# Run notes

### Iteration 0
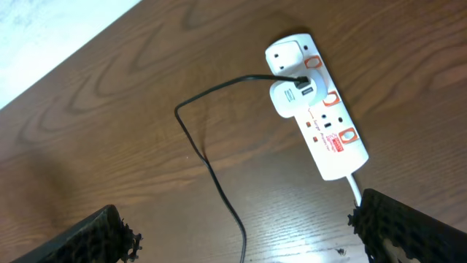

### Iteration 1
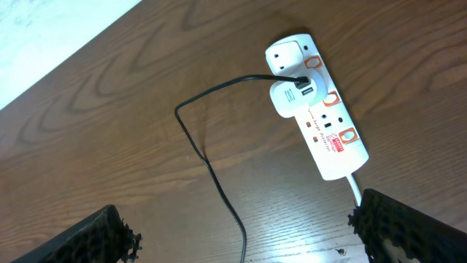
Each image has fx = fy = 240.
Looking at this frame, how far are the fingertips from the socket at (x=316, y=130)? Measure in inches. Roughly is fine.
about 10 inches
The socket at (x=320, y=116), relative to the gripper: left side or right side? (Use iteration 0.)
right
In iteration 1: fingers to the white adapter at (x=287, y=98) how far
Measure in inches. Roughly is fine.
about 9 inches
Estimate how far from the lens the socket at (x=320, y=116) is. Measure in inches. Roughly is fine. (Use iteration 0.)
about 13 inches
